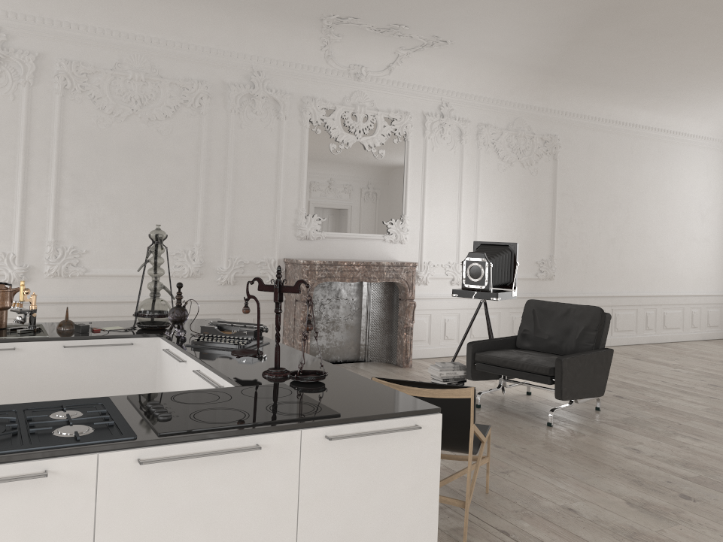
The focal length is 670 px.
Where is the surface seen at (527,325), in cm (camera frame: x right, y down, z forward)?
(163, 53, 660)

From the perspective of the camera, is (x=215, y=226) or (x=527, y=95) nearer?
(x=215, y=226)

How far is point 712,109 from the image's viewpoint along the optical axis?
34.8ft

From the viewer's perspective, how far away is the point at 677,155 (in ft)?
35.8

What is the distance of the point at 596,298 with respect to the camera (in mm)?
10099

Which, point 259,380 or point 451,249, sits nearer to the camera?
point 259,380

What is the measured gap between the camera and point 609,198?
33.3ft

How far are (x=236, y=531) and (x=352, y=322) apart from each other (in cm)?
603

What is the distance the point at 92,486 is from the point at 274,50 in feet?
20.2

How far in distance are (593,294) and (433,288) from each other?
2933mm

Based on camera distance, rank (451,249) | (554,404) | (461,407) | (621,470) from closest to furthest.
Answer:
(461,407) → (621,470) → (554,404) → (451,249)

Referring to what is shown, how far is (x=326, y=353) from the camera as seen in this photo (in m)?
8.02

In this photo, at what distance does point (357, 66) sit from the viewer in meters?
7.77

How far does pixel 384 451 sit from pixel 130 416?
88 cm

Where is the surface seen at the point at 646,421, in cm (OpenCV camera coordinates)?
(250, 131, 596)

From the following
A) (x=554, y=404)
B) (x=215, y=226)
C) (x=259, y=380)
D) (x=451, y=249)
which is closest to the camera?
(x=259, y=380)

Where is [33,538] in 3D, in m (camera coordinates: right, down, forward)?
(-0.89, 0.72, 1.86)

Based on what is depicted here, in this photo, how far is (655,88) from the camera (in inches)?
369

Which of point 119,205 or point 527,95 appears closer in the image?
point 119,205

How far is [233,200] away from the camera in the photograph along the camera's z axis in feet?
23.6

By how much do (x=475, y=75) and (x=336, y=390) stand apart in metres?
6.76

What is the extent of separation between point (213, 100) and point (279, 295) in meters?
4.62

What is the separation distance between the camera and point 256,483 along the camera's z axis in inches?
85.5
